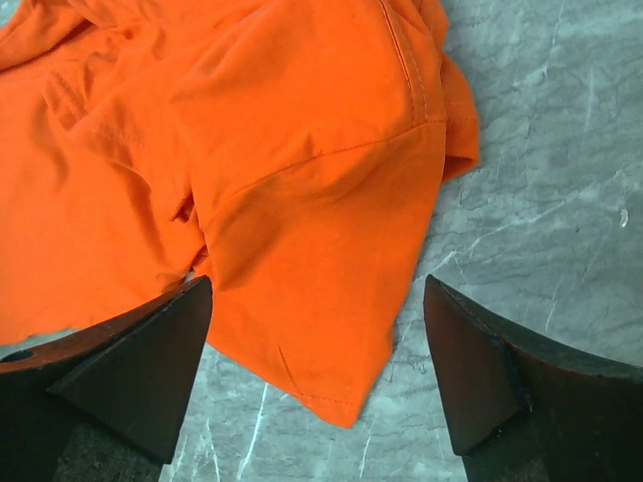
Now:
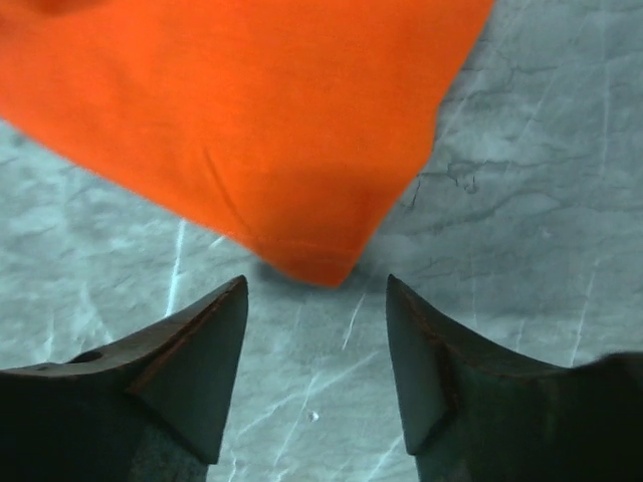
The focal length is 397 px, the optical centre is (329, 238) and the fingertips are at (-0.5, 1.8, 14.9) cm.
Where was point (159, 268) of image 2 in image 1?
[251, 411]
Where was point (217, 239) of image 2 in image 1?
[284, 395]
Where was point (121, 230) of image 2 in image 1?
[233, 386]
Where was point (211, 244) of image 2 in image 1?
[281, 397]
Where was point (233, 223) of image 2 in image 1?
[291, 386]
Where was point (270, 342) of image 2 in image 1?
[313, 469]
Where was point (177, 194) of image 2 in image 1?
[264, 368]
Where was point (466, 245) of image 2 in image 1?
[427, 406]
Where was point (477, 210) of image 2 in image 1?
[428, 384]
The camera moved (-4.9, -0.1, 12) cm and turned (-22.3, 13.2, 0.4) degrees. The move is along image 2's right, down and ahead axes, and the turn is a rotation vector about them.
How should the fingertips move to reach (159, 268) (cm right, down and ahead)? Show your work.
Match in image 1: (251, 411)
Lens distortion: small, but the shift is too small to rely on once the turn is undone
Depth ~ 16.2 cm
Right of the camera = (x - centre x) * depth / focal length = (159 - 329) * 16.2 / 397 = -6.9 cm
Down from the camera = (y - centre y) * depth / focal length = (268 - 238) * 16.2 / 397 = 1.2 cm
Offset = (right, down, depth) - fingertips = (-6.9, 1.2, 16.2) - (-0.5, 1.8, 14.9) = (-6.4, -0.6, 1.3) cm
Would closing now pinch that exact spot? no
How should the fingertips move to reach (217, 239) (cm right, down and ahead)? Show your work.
Match in image 1: (284, 395)
Lens distortion: small
Without the rotation = (284, 395) rotated by (22.3, -13.2, -0.4) degrees = (194, 237)
Disparity in x = 194 - 217 = -23 px
Pixels from centre = 194 - 329 = -135 px
Depth = (focal length * move right - pixels from centre * move ahead) / disparity = (397 * (-4.9) - (-135) * 12) / (-23) = (-1945.3 - (-1620)) / (-23) = -325.3 / (-23) = 14.1 cm
Right of the camera = (x - centre x) * depth / focal length = (217 - 329) * 14.1 / 397 = -4.0 cm
Down from the camera = (y - centre y) * depth / focal length = (239 - 238) * 14.1 / 397 = 0.0 cm
Offset = (right, down, depth) - fingertips = (-4.0, 0.0, 14.1) - (-0.5, 1.8, 14.9) = (-3.5, -1.8, -0.8) cm
Would closing now pinch that exact spot? maybe
